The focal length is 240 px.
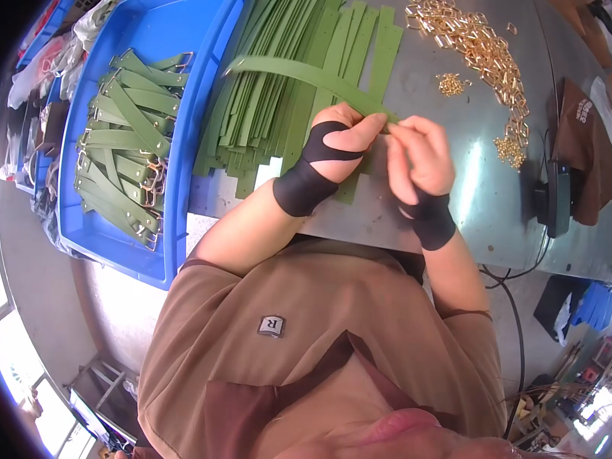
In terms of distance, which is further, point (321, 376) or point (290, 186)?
point (290, 186)

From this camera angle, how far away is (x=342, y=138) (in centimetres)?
22.4

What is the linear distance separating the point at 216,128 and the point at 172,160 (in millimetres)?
76

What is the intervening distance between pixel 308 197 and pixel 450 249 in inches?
7.68

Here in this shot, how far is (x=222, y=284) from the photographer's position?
263mm

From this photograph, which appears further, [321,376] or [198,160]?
[198,160]

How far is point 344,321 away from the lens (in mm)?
231

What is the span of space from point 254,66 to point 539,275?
6.961 ft

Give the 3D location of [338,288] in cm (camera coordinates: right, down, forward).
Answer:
(4.1, 7.6, 29.4)

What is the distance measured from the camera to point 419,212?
0.262 m

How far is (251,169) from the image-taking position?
1.060 feet

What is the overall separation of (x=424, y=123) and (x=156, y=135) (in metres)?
0.346

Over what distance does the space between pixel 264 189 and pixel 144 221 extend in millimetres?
215

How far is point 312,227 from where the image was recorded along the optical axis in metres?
0.344

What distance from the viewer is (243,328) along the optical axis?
0.691 ft

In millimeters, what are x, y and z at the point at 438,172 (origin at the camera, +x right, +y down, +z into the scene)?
(138, -61, 214)

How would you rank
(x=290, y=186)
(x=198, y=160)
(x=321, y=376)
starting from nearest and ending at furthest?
1. (x=321, y=376)
2. (x=290, y=186)
3. (x=198, y=160)

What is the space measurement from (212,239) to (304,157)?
0.532 ft

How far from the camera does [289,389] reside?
0.154 meters

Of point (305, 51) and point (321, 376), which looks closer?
point (321, 376)

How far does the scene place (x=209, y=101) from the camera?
0.997ft

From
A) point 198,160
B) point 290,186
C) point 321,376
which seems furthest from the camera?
point 198,160

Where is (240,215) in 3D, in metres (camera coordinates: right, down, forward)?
(-0.082, -0.018, 0.286)
